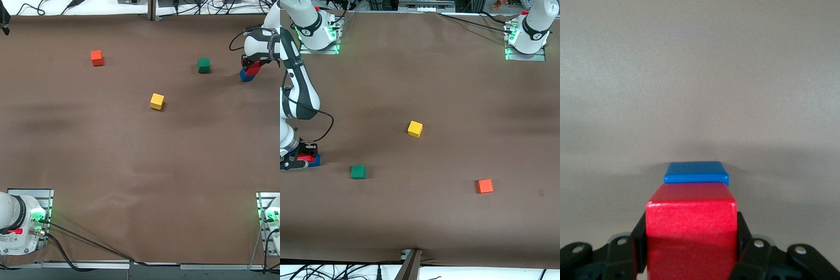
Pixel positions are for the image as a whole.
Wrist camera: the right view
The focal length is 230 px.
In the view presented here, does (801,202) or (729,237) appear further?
(801,202)

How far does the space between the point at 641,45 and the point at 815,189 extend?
0.712 feet

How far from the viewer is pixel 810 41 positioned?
0.674ft

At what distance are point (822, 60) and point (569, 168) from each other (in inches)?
10.17

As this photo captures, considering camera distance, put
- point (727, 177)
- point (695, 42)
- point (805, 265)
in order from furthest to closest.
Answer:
point (695, 42), point (727, 177), point (805, 265)

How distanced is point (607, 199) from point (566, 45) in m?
0.143

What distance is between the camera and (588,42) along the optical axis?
0.200 m

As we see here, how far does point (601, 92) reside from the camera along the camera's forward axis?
0.206 meters

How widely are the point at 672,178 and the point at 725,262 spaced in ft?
0.238

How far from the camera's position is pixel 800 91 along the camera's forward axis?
211mm

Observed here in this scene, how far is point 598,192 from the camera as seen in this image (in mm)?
217

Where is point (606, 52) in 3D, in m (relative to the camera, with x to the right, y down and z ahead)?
(-0.082, -0.077, 0.202)

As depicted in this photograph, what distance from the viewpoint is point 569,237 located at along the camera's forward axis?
0.728ft

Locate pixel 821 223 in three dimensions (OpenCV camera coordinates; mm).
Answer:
(127, 88, 228)

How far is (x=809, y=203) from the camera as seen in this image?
0.738ft

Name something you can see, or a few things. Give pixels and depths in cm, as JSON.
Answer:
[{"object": "blue block", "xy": [696, 172], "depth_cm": 18.3}, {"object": "red block", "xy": [691, 233], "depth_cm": 13.0}]

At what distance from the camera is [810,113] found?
214mm

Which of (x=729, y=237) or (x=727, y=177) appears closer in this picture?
(x=729, y=237)
